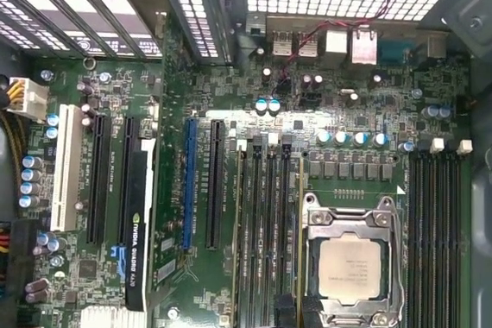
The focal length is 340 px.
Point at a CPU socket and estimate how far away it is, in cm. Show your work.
Location: (354, 243)
Edge pixels: (350, 208), (357, 327)
Span in the image = √((357 - 350)² + (327 - 208)²) = 119 px
Physical span ≈ 8.2 cm
Depth = focal length × physical span / span in the image = 340 × 8.2 / 119 = 23.4 cm
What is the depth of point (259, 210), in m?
0.24
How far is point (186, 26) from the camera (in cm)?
19.4
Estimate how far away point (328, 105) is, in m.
0.25
